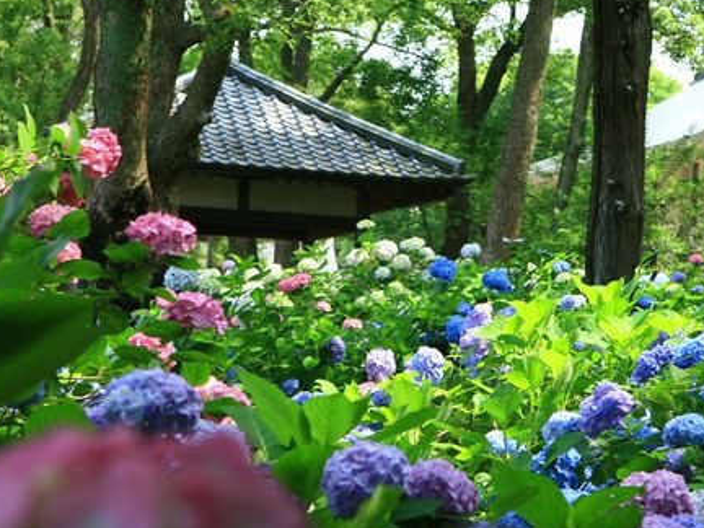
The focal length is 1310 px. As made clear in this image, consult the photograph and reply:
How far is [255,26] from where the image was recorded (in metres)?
11.8

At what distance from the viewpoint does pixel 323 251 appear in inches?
326

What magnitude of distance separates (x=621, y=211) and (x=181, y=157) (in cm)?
761

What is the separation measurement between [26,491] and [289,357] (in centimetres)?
615

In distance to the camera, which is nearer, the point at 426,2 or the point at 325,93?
the point at 426,2

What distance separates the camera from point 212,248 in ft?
126

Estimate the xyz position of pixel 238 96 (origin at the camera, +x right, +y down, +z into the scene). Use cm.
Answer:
(-149, -221, 1746)

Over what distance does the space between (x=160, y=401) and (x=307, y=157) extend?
48.8 ft

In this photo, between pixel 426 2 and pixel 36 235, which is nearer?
pixel 36 235

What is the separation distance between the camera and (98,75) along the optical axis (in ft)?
38.4

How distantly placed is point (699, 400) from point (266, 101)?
14752 millimetres

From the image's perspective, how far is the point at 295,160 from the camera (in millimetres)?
15689

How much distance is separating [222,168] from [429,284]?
26.0 feet

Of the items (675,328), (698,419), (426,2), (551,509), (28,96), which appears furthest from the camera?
(28,96)

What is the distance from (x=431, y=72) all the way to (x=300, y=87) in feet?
11.1

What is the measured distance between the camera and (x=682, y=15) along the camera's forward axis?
81.5ft

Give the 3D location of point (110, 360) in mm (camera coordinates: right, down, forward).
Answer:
(-443, 178, 2420)

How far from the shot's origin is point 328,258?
881 centimetres

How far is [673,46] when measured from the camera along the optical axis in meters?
24.6

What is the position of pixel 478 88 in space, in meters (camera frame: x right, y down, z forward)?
(2.93, -4.07, 30.40)

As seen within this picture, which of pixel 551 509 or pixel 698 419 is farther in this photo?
pixel 698 419

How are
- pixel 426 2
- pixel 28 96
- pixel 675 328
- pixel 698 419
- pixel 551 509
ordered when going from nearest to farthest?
pixel 551 509 < pixel 698 419 < pixel 675 328 < pixel 426 2 < pixel 28 96

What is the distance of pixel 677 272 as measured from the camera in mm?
6674
